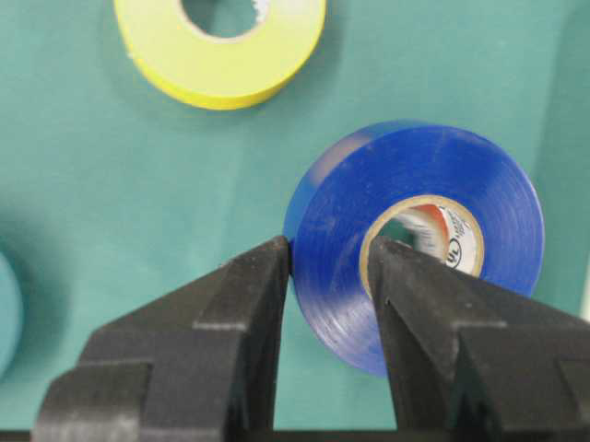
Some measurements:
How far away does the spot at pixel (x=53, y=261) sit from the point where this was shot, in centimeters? Roughly 22 centimeters
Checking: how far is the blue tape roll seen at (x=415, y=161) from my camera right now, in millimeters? Roughly 154 millimeters
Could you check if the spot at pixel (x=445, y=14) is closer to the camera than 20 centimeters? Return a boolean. False
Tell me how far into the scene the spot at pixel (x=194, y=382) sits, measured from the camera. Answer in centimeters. Roughly 8 centimeters
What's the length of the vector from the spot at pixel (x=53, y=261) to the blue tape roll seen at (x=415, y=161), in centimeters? Roughly 14 centimeters
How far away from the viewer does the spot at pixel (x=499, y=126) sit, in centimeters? Roughly 25 centimeters
